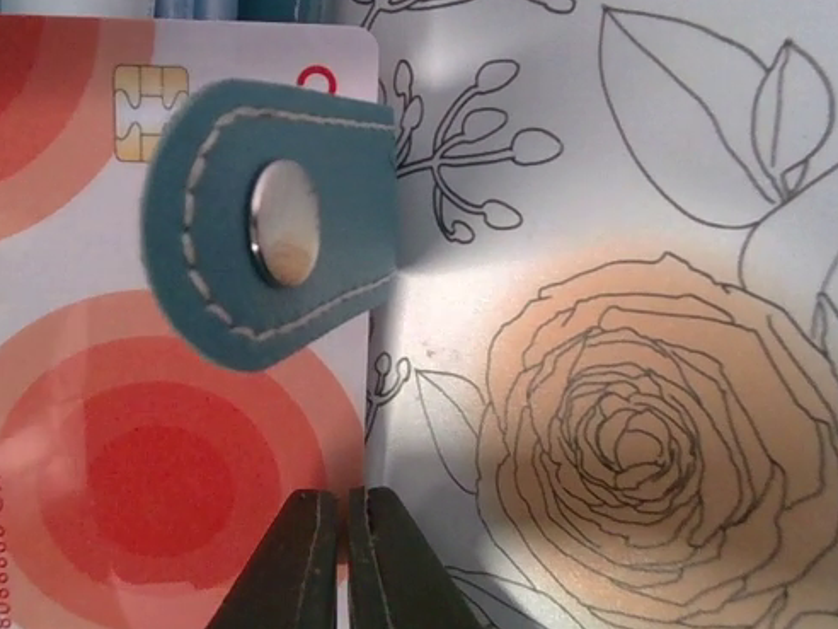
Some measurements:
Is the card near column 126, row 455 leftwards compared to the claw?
yes
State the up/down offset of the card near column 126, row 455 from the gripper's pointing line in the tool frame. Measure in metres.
up by 0.010
